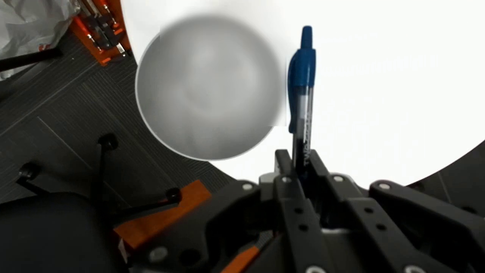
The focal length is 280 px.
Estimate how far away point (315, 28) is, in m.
0.351
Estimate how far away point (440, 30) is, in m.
0.354
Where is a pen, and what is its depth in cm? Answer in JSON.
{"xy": [303, 71], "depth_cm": 14.2}
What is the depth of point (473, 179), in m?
1.360
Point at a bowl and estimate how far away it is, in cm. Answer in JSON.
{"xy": [208, 87], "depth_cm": 38.5}
